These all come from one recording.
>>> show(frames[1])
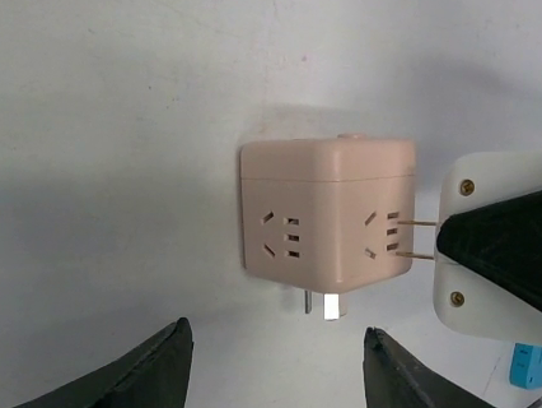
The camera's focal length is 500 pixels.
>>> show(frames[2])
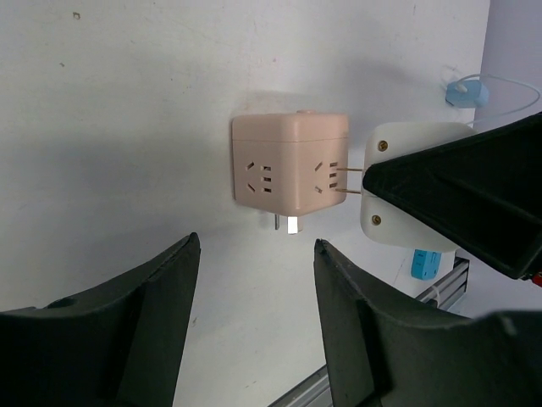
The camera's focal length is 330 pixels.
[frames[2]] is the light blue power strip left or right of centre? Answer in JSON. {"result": "right"}
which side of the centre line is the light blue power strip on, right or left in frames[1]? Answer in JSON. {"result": "right"}
